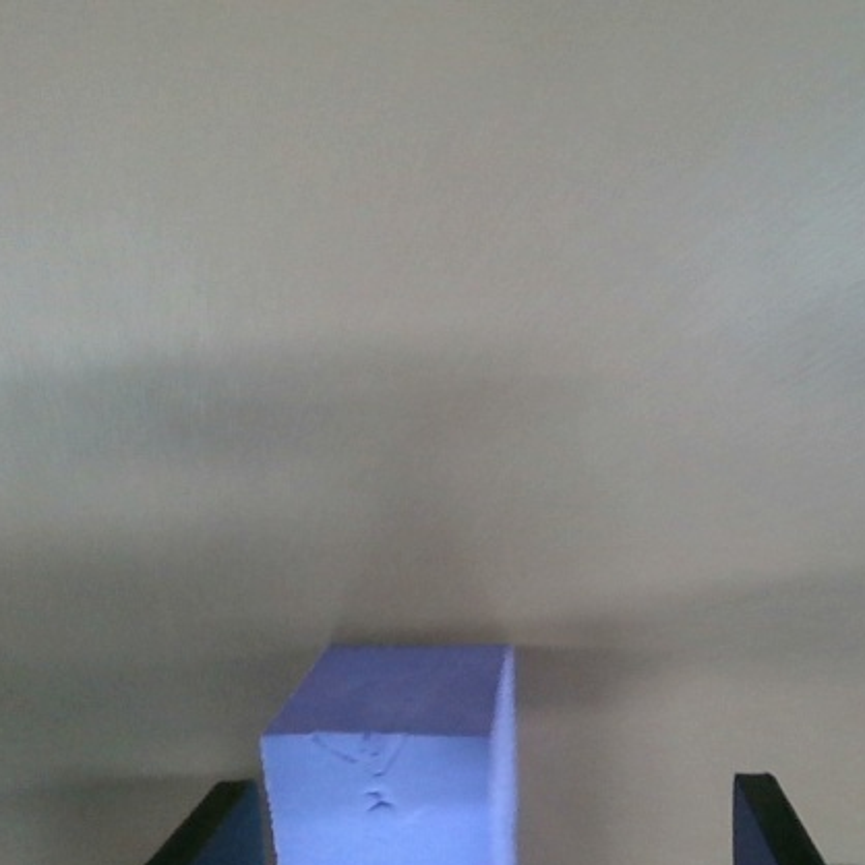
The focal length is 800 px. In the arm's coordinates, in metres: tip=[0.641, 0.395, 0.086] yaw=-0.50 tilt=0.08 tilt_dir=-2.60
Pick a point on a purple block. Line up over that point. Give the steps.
Purple block: at (388, 754)
Spot straight below the gripper: (525, 634)
Gap right in the picture ~ -0.032 m
Gap up in the picture ~ -0.011 m
Picture right, in the arm's axes = (cos(yaw), sin(yaw)) = (cos(-0.50), sin(-0.50)) = (0.878, -0.479)
Picture up, in the arm's axes = (-sin(yaw), cos(yaw)) = (0.479, 0.878)
Move = gap right * picture right + gap up * picture up = -0.032 * (0.878, -0.479) + (-0.011) * (0.479, 0.878) = (-0.033, 0.006) m
Goal = tip + move = (0.641, 0.395) + (-0.033, 0.006) = (0.608, 0.401) m
Length of the move = sqrt((-0.033)**2 + 0.006**2) = 0.034 m
Lined up before moving (within 0.02 m)? 0.034 >= 0.02, so no
